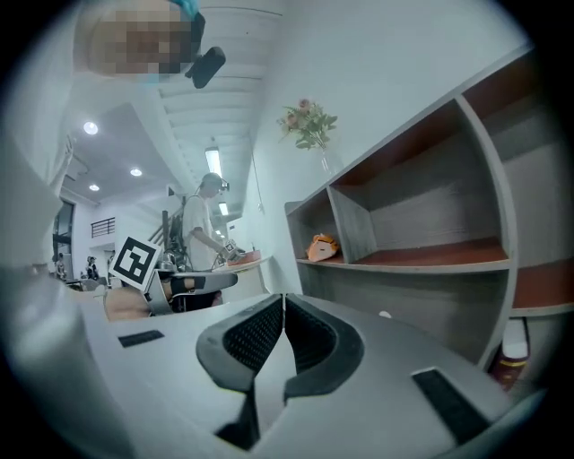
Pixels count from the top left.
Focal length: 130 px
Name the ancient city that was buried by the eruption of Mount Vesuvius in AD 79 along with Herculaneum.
Pompeii
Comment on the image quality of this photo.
Fisheye distortion with dark, vignetted corners
Depth check: is the point near (323, 246) in front of the surface at (325, 162) from the camera's point of view? Answer yes or no.
no
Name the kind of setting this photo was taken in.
An indoor room with white walls
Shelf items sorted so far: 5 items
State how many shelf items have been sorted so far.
5 shelf items have been sorted so far.
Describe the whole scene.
A gripper with black, textured fingers points toward a room with white walls and a shelving unit on the right that holds an orange item. A vase of flowers stands on top of the shelves, and a person in a light shirt stands at a table in the background. Another person, whose face is pixelated, leans in at the top left.
